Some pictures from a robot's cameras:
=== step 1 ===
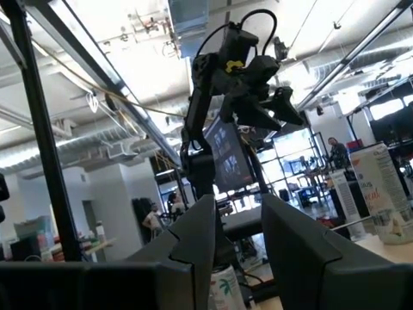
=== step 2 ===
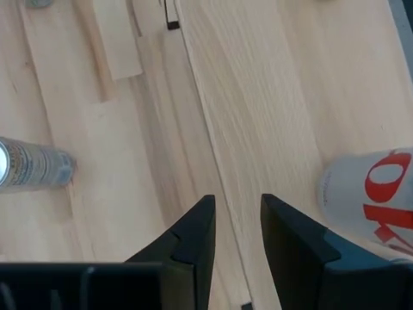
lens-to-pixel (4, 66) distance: 0.4 m
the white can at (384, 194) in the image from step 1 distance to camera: 0.4 m
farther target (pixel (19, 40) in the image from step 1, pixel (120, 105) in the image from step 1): pixel (120, 105) in the image from step 1
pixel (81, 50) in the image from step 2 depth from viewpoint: 0.4 m
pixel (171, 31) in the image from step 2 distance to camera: 0.4 m
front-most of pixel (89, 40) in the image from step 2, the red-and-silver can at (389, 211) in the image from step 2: the red-and-silver can at (389, 211) in the image from step 2
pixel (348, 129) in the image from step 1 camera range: 4.9 m
